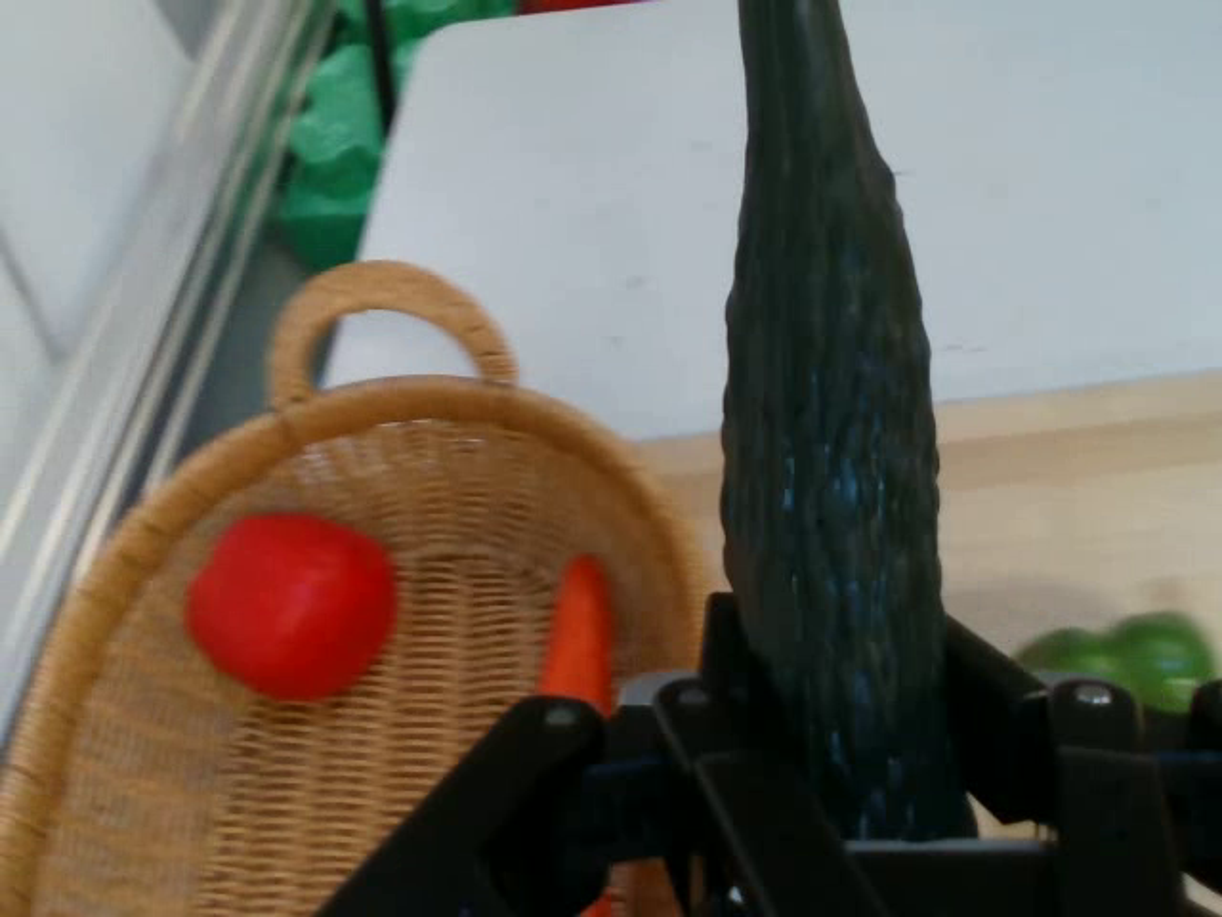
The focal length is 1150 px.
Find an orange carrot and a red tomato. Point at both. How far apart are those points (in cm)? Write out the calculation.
Orange carrot: at (583, 625), depth ≈ 45.5 cm
Red tomato: at (291, 612), depth ≈ 44.4 cm
Gap in the image plane ≈ 11.2 cm
Depth gap = 45.5 − 44.4 = 1.1 cm
Total distance = √(gap in the image plane² + depth gap²) = √(11.2² + 1.1²) = 11.3 cm
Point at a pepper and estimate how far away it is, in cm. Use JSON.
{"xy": [1156, 654], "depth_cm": 35.4}
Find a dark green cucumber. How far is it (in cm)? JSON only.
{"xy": [829, 491], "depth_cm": 14.4}
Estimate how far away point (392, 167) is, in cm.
71.8
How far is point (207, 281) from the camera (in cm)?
75.9
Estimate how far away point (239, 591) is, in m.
0.445
